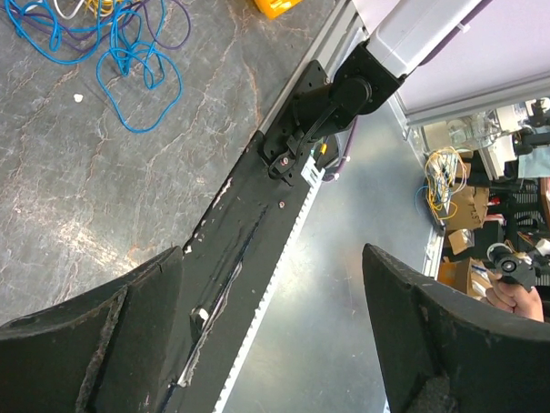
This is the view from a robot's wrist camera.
**Question:** Can you see whether the surface at <0, 171> or the surface at <96, 106> is farther from the camera? Tell me briefly.
**Answer:** The surface at <96, 106>.

**Question:** Can you see whether the surface at <339, 216> or the surface at <295, 215> is farther from the camera? Tell me briefly.
**Answer:** The surface at <339, 216>.

**Question:** Can you see whether the surface at <265, 77> or the surface at <138, 282> is farther from the camera? Tell me briefly.
**Answer:** The surface at <265, 77>.

**Question:** Find the depth of the surface at <244, 199>. Measure in cm. Tell me briefly.
**Answer:** Depth: 40.2 centimeters.

**Question:** How far do you reckon the surface at <0, 171> is from the surface at <96, 106>, in cm? Tell me briefly.
**Answer:** Roughly 8.7 centimeters.

**Question:** How far off is the surface at <339, 216> from the surface at <295, 215>, in cm? Tell me briefly.
**Answer:** Close to 10.3 centimeters.

